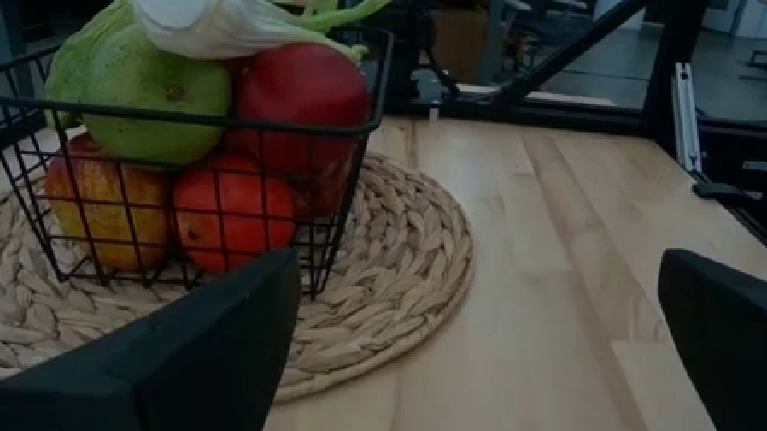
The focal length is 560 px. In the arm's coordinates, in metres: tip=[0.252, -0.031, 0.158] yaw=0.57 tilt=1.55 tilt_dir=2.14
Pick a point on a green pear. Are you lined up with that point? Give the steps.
Green pear: at (144, 84)
Where the gripper would land, going straight down: below the image
Gap right in the image: about -0.158 m
Gap up in the image: about 0.181 m
Image right, in the arm's axes = (cos(yaw), sin(yaw)) = (cos(0.57), sin(0.57)) = (0.842, 0.540)
Image up, in the arm's axes = (-sin(yaw), cos(yaw)) = (-0.540, 0.842)
Move = gap right * image right + gap up * image up = -0.158 * (0.842, 0.540) + 0.181 * (-0.540, 0.842) = (-0.231, 0.067) m
New position = tip + move = (0.252, -0.031) + (-0.231, 0.067) = (0.021, 0.036) m
Length of the move = sqrt((-0.231)^2 + 0.067^2) = 0.241 m
Lined up (within 0.02 m)? 0.241 >= 0.02, so no
